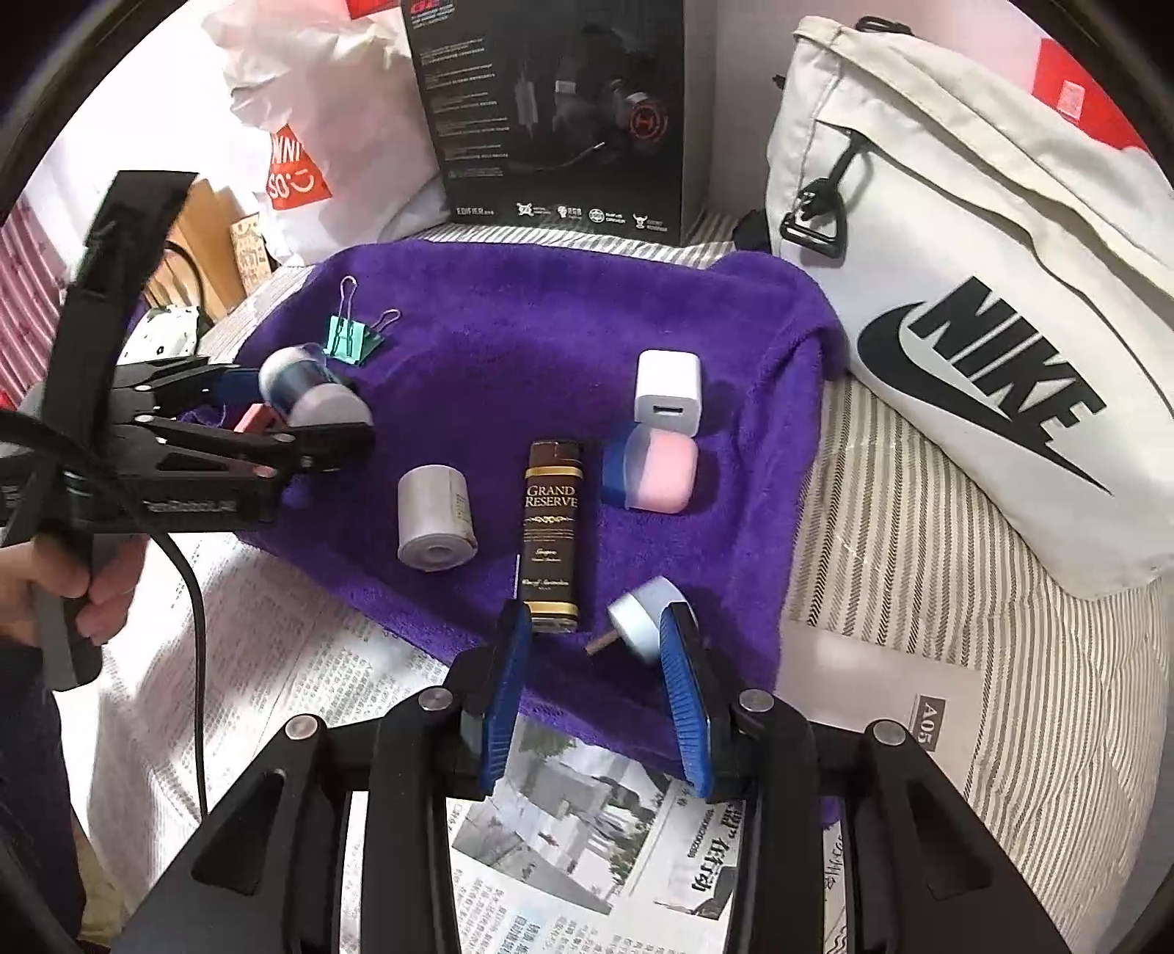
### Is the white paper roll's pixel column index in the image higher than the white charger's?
no

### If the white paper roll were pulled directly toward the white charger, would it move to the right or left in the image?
right

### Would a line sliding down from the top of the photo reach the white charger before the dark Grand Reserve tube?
yes

